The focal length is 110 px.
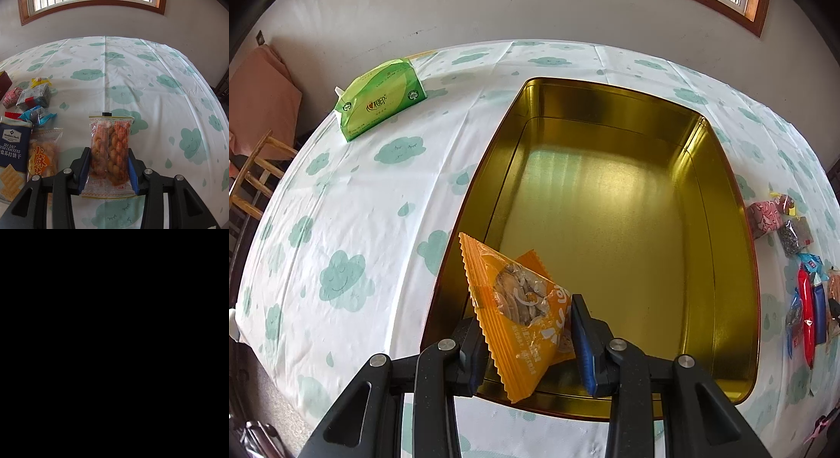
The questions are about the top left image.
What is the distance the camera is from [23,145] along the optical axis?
93 millimetres

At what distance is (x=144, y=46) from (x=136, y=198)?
468 mm

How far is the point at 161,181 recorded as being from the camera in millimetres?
61

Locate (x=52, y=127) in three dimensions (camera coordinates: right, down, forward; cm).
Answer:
(-8.9, 1.8, 13.7)

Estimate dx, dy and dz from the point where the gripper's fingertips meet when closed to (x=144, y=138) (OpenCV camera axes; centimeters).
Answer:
(4.9, -1.3, 1.4)

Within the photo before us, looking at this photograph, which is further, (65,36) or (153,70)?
(65,36)

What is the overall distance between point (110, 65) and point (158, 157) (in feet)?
0.70

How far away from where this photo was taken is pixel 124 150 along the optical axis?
0.354 ft

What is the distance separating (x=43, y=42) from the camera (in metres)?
0.83

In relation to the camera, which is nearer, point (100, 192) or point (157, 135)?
point (100, 192)

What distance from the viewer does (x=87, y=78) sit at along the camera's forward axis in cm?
20.5

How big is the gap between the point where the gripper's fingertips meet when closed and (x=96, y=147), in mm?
23

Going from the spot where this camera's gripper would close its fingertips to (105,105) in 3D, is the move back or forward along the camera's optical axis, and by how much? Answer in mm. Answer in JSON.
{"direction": "forward", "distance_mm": 41}

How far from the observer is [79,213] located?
0.08 metres

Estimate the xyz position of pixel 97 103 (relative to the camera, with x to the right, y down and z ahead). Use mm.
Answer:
(-27, -18, 168)

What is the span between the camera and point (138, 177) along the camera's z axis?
0.226 feet

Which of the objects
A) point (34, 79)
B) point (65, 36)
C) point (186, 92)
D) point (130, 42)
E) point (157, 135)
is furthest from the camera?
point (65, 36)

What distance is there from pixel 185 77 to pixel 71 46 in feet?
1.30

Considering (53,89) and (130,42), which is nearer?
(53,89)

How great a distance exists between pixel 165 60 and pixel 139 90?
8.46 inches

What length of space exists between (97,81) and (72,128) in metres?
0.10

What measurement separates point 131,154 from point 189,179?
105 millimetres

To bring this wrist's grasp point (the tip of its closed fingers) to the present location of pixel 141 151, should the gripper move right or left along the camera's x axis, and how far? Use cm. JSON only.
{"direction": "right", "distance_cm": 4.2}

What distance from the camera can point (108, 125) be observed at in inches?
4.87

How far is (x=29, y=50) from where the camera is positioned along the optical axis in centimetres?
36.7

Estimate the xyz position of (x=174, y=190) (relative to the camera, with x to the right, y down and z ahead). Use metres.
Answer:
(0.045, 0.053, 0.054)

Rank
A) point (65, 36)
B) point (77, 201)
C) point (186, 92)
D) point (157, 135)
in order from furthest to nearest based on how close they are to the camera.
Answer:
point (65, 36) > point (186, 92) > point (157, 135) > point (77, 201)
